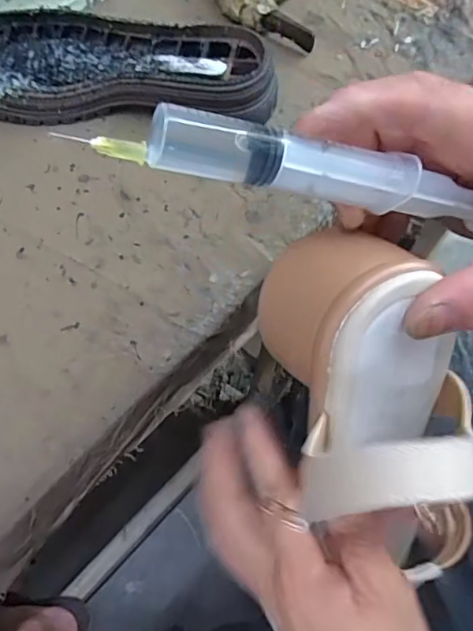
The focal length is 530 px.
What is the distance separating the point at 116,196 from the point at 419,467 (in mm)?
306

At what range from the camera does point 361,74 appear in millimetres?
454

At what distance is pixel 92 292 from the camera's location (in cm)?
35.6

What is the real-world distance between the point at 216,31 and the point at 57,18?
0.134 metres

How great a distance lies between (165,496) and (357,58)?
2.198 ft

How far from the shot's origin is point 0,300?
34.9 cm

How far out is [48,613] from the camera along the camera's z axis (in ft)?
2.270

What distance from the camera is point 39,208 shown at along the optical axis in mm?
383

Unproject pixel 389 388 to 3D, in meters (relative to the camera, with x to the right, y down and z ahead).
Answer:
(0.061, 0.030, 0.227)

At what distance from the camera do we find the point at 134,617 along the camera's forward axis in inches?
33.77

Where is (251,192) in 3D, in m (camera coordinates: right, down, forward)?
(0.008, -0.091, 0.398)

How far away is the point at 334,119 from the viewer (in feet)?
0.604

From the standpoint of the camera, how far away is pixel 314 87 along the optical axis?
445 millimetres

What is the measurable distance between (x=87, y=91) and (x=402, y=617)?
38.9 centimetres

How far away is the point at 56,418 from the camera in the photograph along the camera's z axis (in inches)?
12.58

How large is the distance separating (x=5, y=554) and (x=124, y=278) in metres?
0.190

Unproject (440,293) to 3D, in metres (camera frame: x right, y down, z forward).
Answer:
(0.070, -0.008, 0.198)
